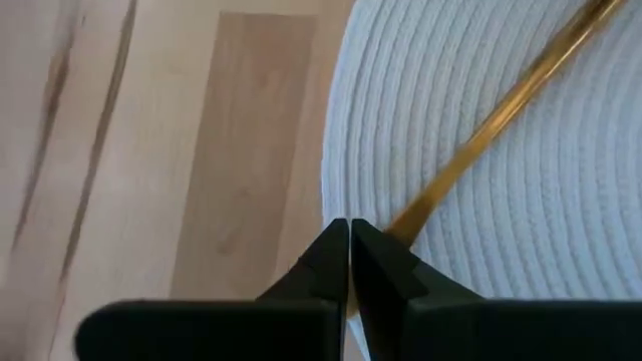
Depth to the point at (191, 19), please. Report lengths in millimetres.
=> 142 mm
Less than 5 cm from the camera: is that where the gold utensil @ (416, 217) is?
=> No
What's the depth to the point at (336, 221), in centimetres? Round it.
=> 10 cm
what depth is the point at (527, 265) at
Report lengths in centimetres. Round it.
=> 11 cm
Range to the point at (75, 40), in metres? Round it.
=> 0.16 m
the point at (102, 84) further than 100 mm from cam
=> Yes
